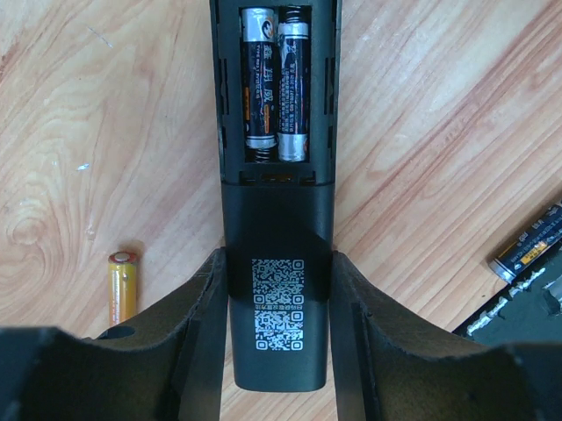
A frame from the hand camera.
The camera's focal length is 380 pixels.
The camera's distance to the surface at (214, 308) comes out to 99 millimetres.
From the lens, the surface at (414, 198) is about 142 millimetres away.
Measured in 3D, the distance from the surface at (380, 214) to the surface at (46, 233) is 133 millimetres.
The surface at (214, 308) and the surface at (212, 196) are 56 millimetres apart.
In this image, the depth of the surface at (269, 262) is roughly 132 millimetres.
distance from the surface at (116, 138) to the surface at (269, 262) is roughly 71 millimetres
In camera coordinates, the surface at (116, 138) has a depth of 138 millimetres.
